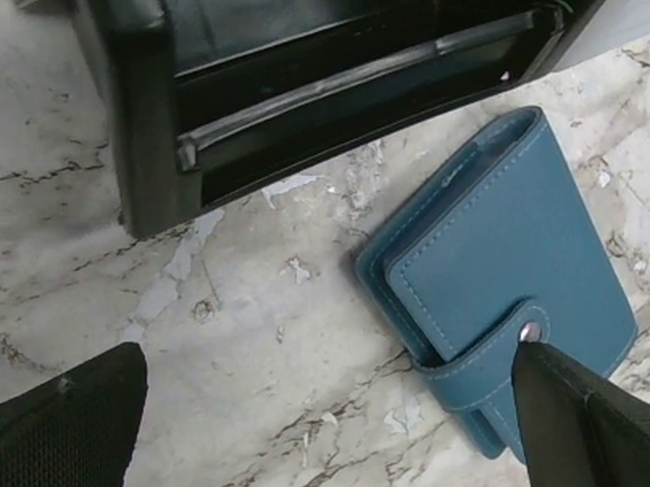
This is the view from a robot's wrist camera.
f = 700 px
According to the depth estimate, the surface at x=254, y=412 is 20.6 cm from the camera.
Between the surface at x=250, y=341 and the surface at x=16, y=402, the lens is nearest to the surface at x=16, y=402.
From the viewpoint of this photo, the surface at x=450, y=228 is 20.3 cm away.
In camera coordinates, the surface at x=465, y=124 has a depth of 22.0 cm.
